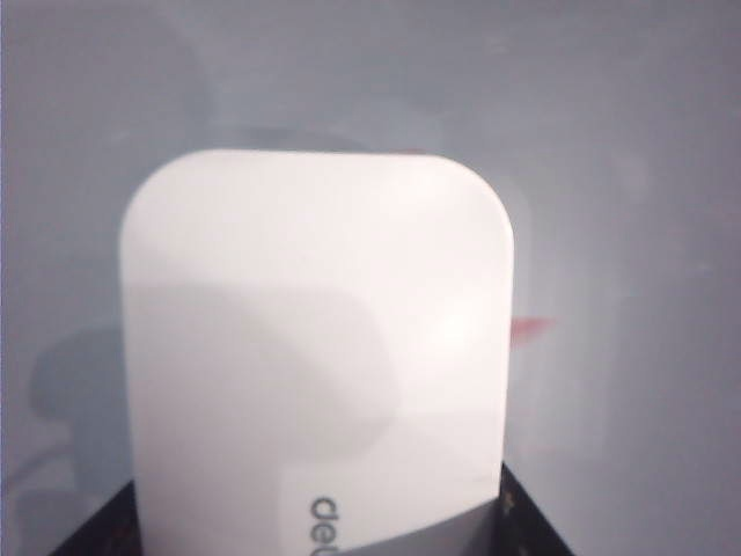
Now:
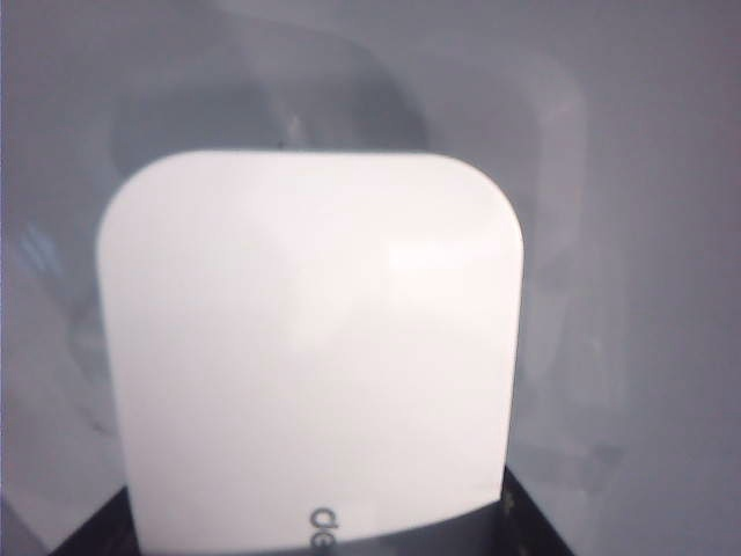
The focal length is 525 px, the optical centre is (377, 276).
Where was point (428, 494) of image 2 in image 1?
moved
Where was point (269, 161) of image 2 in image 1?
moved
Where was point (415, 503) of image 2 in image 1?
moved
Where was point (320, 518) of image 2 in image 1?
moved
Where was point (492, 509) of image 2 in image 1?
on the gripper
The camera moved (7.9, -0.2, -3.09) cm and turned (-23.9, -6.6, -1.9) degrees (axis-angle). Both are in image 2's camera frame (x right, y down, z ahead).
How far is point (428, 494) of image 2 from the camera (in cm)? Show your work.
In image 1: it moved, so can't triangulate
Estimated depth ≈ 9.2 cm
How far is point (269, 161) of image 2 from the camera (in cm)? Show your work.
In image 1: it moved, so can't triangulate
Estimated depth ≈ 8.0 cm
